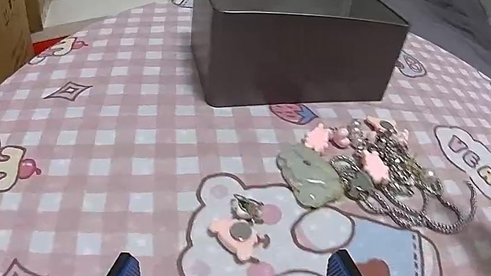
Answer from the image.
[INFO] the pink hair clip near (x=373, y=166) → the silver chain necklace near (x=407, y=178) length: 2.8 cm
